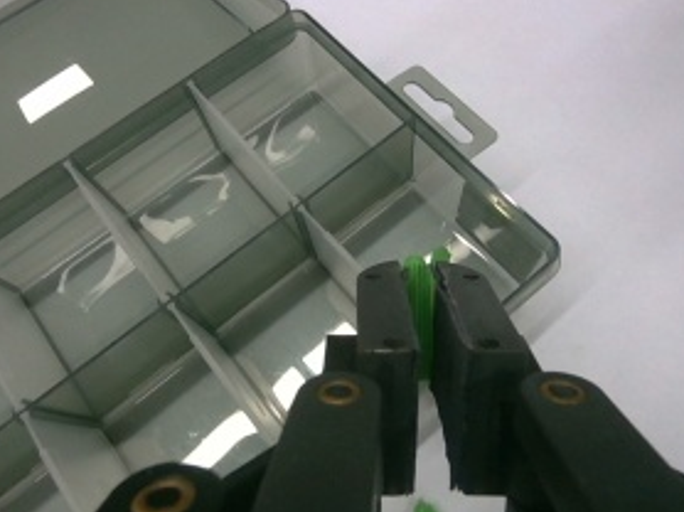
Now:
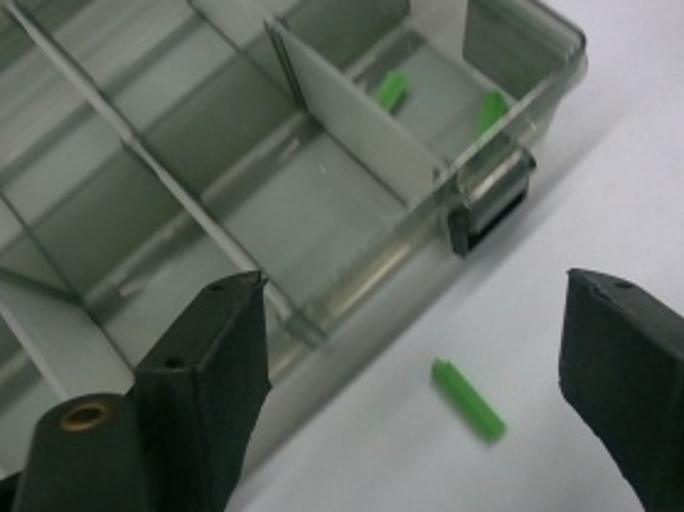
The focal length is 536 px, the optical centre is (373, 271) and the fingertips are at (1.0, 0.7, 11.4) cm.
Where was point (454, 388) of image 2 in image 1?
out of view
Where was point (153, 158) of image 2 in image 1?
[183, 313]
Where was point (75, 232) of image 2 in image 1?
[107, 369]
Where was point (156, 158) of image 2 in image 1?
[185, 311]
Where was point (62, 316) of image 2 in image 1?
[84, 439]
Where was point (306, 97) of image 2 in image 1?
[316, 250]
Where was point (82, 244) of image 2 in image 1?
[111, 375]
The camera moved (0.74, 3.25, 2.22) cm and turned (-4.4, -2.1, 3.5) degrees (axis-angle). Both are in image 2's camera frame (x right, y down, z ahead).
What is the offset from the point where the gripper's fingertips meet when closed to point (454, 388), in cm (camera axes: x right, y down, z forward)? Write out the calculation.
In image 1: out of view, so can't triangulate
Depth ≈ 14.4 cm
Right of the camera = (x − centre x) × depth / focal length = (454 − 373) × 14.4 / 536 = 2.2 cm
Down from the camera = (y − centre y) × depth / focal length = (388 − 271) × 14.4 / 536 = 3.1 cm
From the fingertips = (right, down, depth) − fingertips = (2.2, 3.1, 14.4) − (1.0, 0.7, 11.4) = (1.2, 2.4, 3.0) cm
Is that point where the fingertips would close? no
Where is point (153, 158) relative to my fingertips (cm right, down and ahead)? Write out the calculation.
In image 1: (183, 313)
Lens distortion: small
Without the rotation = (183, 313) rotated by (4.4, 2.1, -3.5) degrees = (207, 282)
Shift in y = 282 − 158 = 124 px
Pixels from centre = 282 − 271 = 11 px
Depth = (focal length × move down − pixels from centre × move ahead) / shift = (536 × 3.25 − 11 × 2.22) / 124 = (1742 − 24.42) / 124 = 1717.58 / 124 = 13.9 cm
Right of the camera = (x − centre x) × depth / focal length = (153 − 373) × 13.9 / 536 = -5.7 cm
Down from the camera = (y − centre y) × depth / focal length = (158 − 271) × 13.9 / 536 = -2.9 cm
From the fingertips = (right, down, depth) − fingertips = (-5.7, -2.9, 13.9) − (1.0, 0.7, 11.4) = (-6.7, -3.6, 2.5) cm
Is that point where the fingertips would close? no
